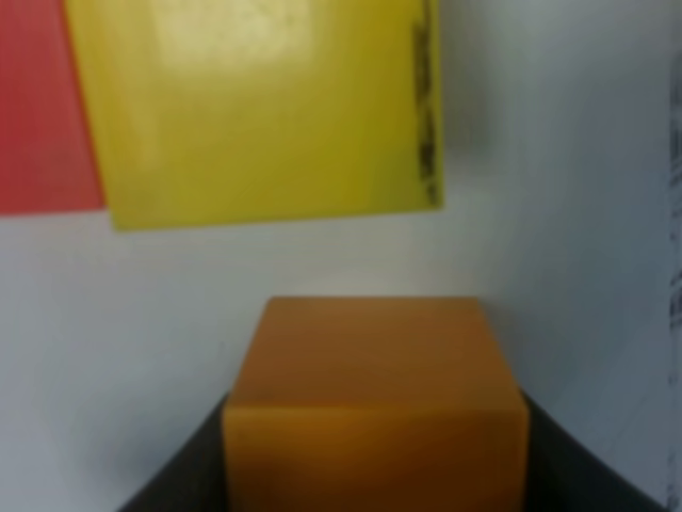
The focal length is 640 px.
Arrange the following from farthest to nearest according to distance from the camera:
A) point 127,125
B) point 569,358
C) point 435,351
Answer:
point 569,358 > point 435,351 > point 127,125

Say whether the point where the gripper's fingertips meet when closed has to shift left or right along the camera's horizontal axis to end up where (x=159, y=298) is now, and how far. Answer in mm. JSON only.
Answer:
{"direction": "left", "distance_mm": 38}

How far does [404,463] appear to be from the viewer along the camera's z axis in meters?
0.090

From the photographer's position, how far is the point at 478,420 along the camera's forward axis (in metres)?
0.088

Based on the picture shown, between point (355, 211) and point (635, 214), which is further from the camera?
point (635, 214)

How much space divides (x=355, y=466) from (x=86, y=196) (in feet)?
0.168

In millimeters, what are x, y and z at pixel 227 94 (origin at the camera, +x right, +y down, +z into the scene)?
(-13, -20, 78)

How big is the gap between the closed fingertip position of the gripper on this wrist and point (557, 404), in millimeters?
38

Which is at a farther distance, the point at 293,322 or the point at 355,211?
the point at 293,322

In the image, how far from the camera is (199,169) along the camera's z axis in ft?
0.265

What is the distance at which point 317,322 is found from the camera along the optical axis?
11.1 centimetres

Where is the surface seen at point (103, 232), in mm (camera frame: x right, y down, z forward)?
(-42, -5, 117)

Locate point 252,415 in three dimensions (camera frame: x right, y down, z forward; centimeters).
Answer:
(-1.2, 2.1, 8.9)

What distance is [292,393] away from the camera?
0.092 metres

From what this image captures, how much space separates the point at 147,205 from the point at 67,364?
58mm

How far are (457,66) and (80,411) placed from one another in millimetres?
97

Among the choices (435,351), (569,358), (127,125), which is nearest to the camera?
(127,125)

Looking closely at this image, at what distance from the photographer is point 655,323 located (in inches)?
4.70

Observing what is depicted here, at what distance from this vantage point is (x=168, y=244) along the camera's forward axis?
11.7 cm

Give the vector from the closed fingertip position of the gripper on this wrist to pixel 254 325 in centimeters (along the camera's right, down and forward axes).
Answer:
(-2.1, -1.8, 0.2)

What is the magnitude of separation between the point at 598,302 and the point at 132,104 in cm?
8.7

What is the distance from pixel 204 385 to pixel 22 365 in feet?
0.115

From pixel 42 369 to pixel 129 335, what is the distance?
0.019 meters

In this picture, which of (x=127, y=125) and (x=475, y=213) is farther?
(x=475, y=213)

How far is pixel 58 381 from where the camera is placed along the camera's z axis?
12.7 cm

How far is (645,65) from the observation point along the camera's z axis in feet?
0.345
